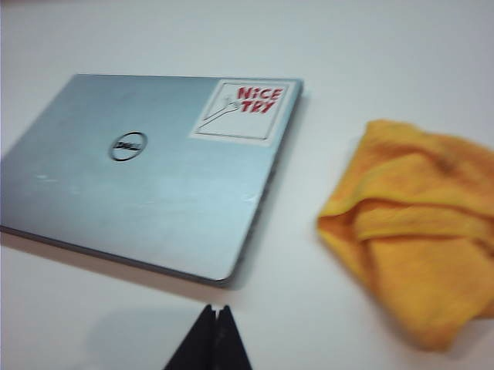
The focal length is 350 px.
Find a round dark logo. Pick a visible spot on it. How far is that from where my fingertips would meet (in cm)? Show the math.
Where the fingertips would meet: pixel (218, 320), depth ≈ 9.6 cm
Round dark logo: pixel (127, 146), depth ≈ 37.5 cm
Forward = object depth − fingertip depth = 37.5 − 9.6 = 27.9 cm
Right of the fingertips ≈ -12.3 cm
Down from the fingertips ≈ -7.7 cm
Total distance = √(forward² + right² + down²) = √(27.9² + (-12.3)² + (-7.7)²) = 31.4 cm
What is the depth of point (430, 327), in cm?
20.9
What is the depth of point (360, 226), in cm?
25.6
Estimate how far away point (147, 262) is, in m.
0.288
